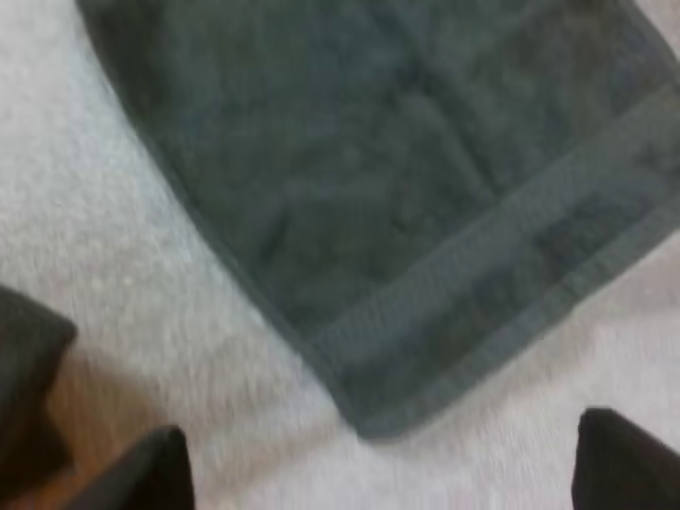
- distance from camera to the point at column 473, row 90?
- Close to 0.365 m.
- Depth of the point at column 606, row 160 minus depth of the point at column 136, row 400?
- The point at column 606, row 160 is 0.050 m farther back.
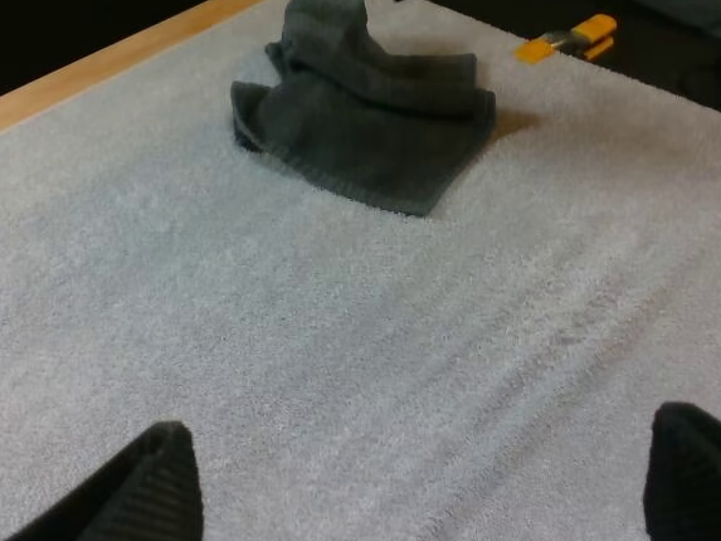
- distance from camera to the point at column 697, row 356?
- Close to 0.476 m.
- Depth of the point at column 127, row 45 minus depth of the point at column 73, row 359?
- The point at column 127, row 45 is 0.273 m farther back.
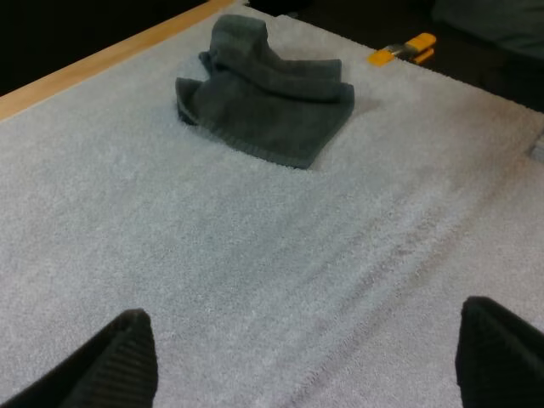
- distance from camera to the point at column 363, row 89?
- Close to 0.687 m.
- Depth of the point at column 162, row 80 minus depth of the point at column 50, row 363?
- The point at column 162, row 80 is 0.288 m farther back.
